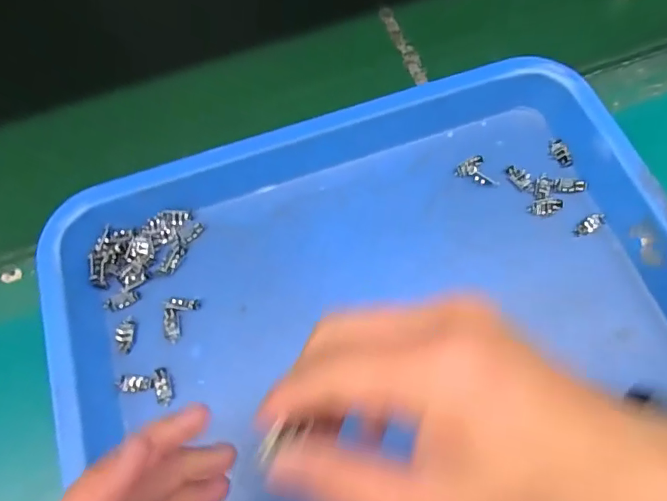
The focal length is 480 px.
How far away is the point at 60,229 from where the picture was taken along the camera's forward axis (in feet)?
1.128

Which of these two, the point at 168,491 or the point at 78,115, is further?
the point at 78,115

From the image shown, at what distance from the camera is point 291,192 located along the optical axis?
385 mm

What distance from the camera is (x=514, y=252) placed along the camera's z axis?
0.366 metres

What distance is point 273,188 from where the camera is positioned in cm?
38.7

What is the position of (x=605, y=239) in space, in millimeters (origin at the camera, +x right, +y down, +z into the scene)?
(205, -9, 359)

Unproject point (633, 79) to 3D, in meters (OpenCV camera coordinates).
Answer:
(0.268, -0.153, 0.426)

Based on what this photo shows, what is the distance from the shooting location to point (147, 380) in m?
0.333

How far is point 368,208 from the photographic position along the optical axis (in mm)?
379

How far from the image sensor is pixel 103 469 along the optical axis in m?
0.146

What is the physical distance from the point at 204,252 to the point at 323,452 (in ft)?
0.778

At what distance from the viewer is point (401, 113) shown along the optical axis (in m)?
0.390

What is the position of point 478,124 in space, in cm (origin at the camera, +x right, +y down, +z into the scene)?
(12.4, -10.8, 40.8)

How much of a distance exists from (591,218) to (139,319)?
1.145 ft

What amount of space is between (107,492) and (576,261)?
1.102 feet

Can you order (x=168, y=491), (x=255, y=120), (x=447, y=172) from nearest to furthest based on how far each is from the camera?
1. (x=168, y=491)
2. (x=447, y=172)
3. (x=255, y=120)

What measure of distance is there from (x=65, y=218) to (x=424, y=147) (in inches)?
11.13

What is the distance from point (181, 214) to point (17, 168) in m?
0.174

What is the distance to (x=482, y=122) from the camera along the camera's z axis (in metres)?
0.408

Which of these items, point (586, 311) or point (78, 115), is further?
point (78, 115)

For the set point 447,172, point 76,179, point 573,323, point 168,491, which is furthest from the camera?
point 76,179

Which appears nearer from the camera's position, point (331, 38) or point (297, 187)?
point (297, 187)

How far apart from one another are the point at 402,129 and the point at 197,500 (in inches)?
12.01
